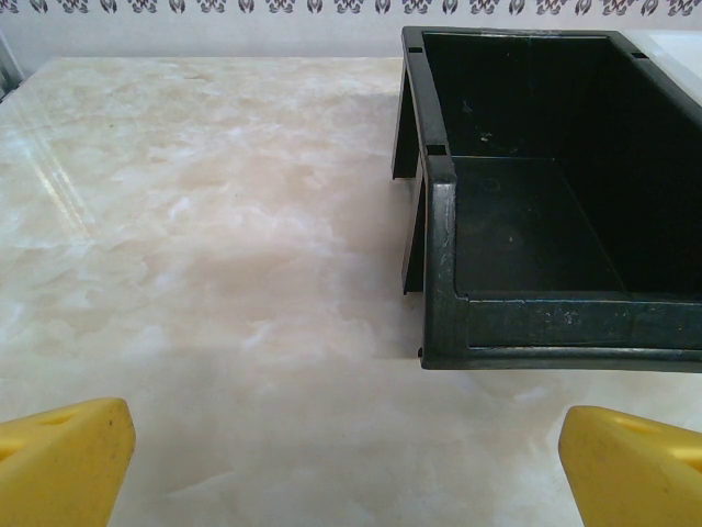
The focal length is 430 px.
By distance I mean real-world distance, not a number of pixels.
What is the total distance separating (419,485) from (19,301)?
0.201 m

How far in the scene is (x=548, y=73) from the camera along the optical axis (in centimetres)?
24.6

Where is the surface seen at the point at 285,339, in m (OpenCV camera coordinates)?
(-0.026, 0.032, 0.192)

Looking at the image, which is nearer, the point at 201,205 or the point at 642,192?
the point at 642,192

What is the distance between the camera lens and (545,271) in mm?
218

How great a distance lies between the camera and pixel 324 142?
302mm

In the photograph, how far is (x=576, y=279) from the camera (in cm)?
21.5

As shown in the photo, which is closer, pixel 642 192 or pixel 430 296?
pixel 430 296

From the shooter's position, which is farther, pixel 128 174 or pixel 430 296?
pixel 128 174

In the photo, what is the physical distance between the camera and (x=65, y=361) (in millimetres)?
184

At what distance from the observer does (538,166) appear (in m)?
0.280

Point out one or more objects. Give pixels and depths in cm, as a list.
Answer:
- white bin (675, 45): 23.5 cm
- black bin (548, 321): 15.3 cm

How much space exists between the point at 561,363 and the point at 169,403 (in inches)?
5.96

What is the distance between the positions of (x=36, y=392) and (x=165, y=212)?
11.5 cm

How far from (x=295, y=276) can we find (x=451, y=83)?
14.6 cm

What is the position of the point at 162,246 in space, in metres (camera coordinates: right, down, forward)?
(-0.098, -0.011, 0.232)

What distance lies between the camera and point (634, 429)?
0.078m

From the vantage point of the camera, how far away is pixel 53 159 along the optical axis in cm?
28.6
